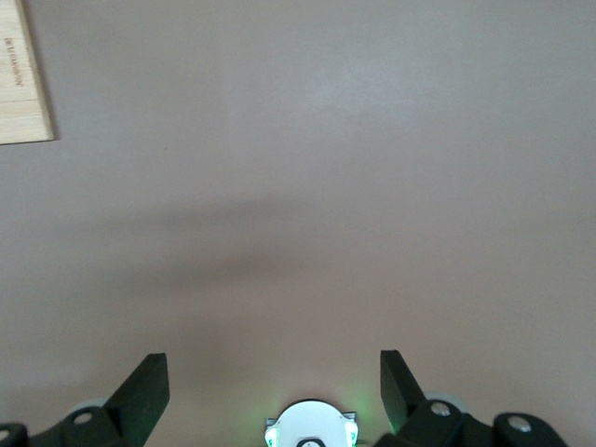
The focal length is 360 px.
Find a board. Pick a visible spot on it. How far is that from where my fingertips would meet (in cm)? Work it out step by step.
Where the fingertips would meet: pixel (276, 356), depth ≈ 16.4 cm
Board: pixel (23, 107), depth ≈ 57.5 cm
Forward = object depth - fingertip depth = 57.5 - 16.4 = 41.1 cm
Right of the fingertips ≈ -43.4 cm
Down from the fingertips ≈ -24.9 cm
Distance = √(forward² + right² + down²) = √(41.1² + (-43.4)² + (-24.9)²) = 64.8 cm
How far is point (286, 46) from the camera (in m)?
0.571
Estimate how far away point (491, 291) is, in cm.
66.8
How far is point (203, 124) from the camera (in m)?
0.599
